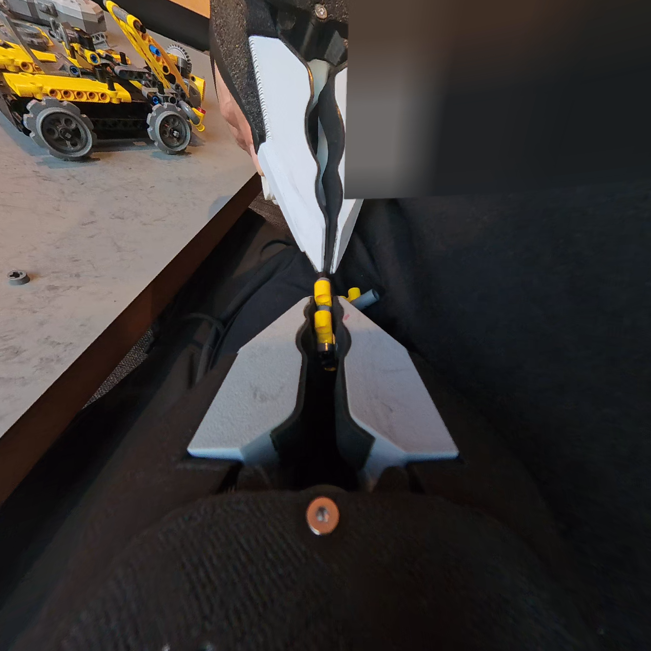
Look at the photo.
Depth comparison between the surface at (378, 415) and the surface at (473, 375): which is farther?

the surface at (473, 375)

